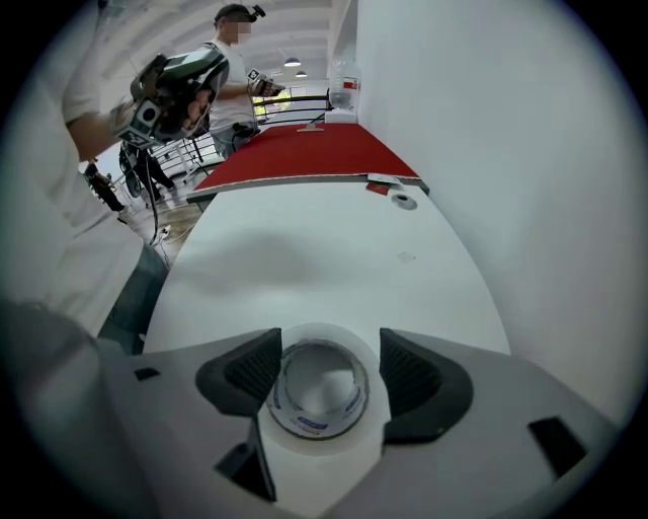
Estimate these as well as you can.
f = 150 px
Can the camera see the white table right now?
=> Yes
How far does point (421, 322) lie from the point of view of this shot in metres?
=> Approx. 0.182 m
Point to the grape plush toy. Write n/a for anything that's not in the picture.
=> n/a
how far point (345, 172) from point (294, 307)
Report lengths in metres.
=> Approx. 0.427 m
